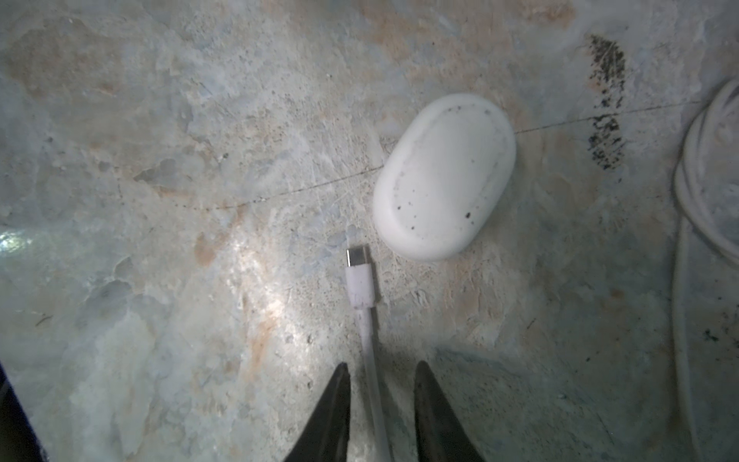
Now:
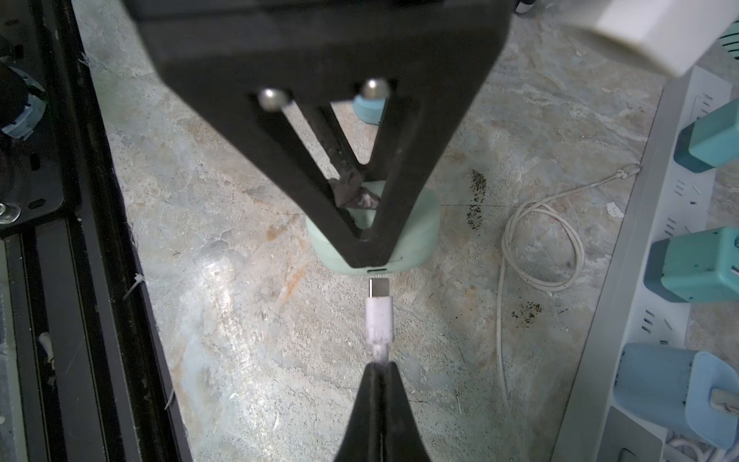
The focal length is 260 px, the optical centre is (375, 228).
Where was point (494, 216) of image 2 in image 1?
[648, 132]
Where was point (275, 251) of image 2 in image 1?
[218, 285]
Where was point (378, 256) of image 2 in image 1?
moved
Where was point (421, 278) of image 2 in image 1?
[508, 292]
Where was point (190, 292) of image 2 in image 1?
[86, 385]
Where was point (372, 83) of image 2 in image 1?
moved
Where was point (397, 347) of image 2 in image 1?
[476, 433]
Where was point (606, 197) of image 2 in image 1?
out of view
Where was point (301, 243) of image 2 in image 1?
[261, 261]
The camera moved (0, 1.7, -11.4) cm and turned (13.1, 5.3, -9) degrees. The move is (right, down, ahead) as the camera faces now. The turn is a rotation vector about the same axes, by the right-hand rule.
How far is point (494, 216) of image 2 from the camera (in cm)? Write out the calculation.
In image 1: (648, 132)
Lens distortion: small
Corrected for the turn = (648, 132) rotated by (-13.1, -5.3, 9) degrees = (599, 236)
Shift in x = 599 - 494 = 105 px
Pixels from centre = 599 - 375 = 224 px
Depth = (focal length * move right - pixels from centre * move ahead) / shift = (260 * 0 - 224 * (-11.4)) / 105 = (0 - (-2553.6)) / 105 = 2553.6 / 105 = 24.3 cm
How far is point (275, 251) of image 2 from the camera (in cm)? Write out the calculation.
In image 1: (218, 285)
Lens distortion: small
Corrected for the turn = (218, 285) rotated by (-13.1, -5.3, 9) degrees = (157, 326)
Shift in x = 157 - 275 = -118 px
Pixels from centre = 157 - 375 = -218 px
Depth = (focal length * move right - pixels from centre * move ahead) / shift = (260 * 0 - (-218) * (-11.4)) / (-118) = (0 - 2485.2) / (-118) = -2485.2 / (-118) = 21.1 cm
